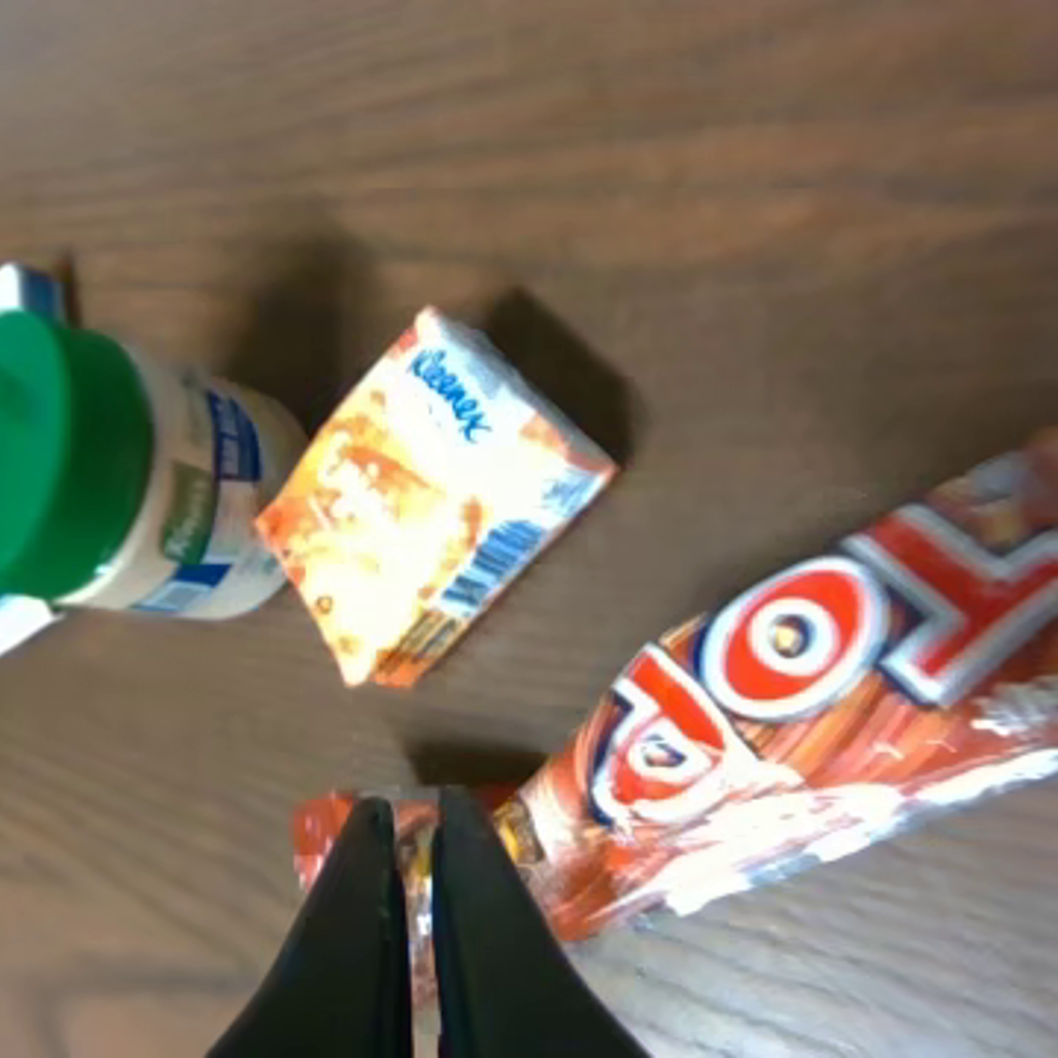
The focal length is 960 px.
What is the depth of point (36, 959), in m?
0.307
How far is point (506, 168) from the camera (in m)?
0.240
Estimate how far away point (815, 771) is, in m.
0.155
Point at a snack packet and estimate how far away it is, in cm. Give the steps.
Pixel: (1009, 630)
Edge pixels: (822, 557), (912, 821)
Size in pixels = sqrt((912 - 822)**2 + (821 - 557)**2) = 279 px
Actual size ~ 4.5 cm
Depth = focal length * actual size / size in pixels = 960 * 4.5 / 279 = 15.5 cm
